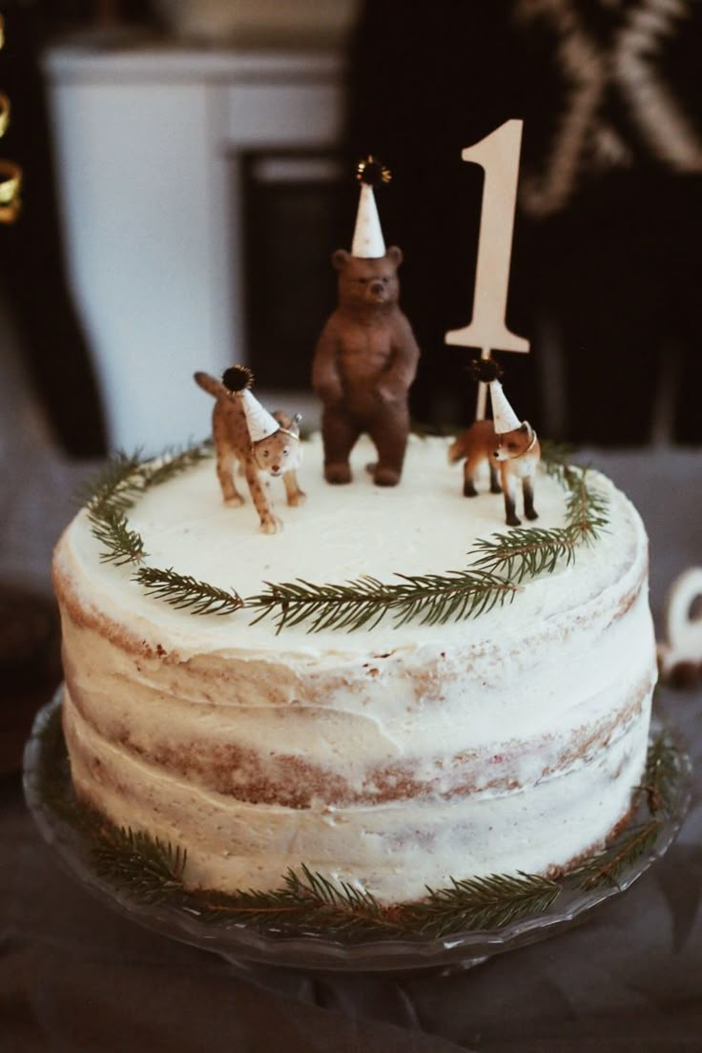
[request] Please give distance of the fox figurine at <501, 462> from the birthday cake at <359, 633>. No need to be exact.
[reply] 10 centimeters
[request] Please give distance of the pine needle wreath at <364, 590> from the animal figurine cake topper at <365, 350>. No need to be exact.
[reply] 13 centimeters
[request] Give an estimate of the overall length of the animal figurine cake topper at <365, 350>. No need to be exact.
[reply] 13 centimeters
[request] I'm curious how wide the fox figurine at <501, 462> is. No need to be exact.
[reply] 4 centimeters
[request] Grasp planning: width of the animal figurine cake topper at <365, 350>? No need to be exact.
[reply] 4 centimeters
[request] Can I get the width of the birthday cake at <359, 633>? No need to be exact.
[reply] 21 centimeters
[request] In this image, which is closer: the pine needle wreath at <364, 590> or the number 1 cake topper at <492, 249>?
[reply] the pine needle wreath
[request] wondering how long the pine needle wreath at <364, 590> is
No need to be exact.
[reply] 17 centimeters
